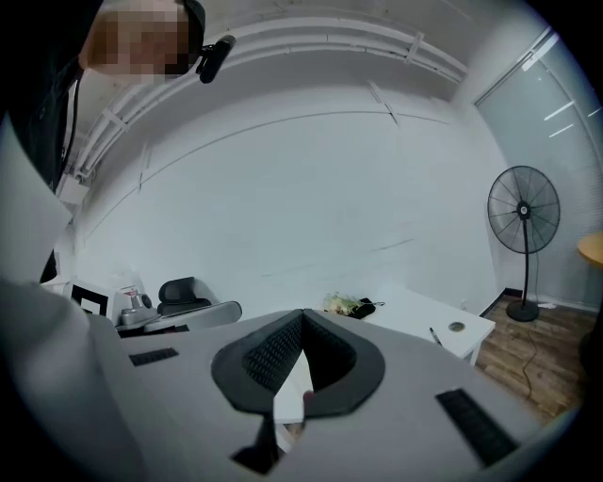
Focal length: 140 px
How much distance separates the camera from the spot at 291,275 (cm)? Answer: About 84.5 centimeters from the camera.
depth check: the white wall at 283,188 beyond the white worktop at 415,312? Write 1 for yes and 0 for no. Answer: 1
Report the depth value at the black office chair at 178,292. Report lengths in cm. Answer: About 76.7 centimeters.
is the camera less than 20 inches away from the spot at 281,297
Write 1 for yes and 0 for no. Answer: 0
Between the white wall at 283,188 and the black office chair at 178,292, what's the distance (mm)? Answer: Just about 1020 millimeters.
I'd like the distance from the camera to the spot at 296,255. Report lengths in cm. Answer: 85.4 centimeters from the camera.
